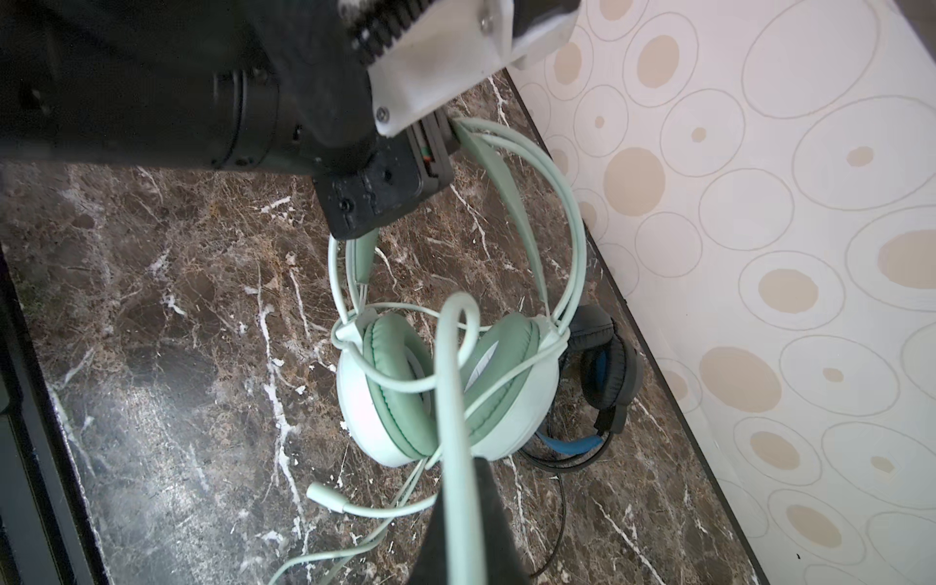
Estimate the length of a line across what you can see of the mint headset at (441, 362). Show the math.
True size ≈ 15.5 cm
Edge pixels: (333, 344), (557, 382)
Size in pixels = √((557 - 333)² + (382 - 344)²) = 227 px
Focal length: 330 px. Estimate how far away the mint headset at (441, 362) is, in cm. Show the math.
Depth = focal length · true size / size in pixels = 330 · 15.5 / 227 = 22.5 cm
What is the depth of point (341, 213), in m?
0.166
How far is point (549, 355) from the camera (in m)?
0.223
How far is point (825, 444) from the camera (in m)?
0.446
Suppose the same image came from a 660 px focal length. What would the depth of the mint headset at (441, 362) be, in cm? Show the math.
Depth = focal length · true size / size in pixels = 660 · 15.5 / 227 = 45.1 cm
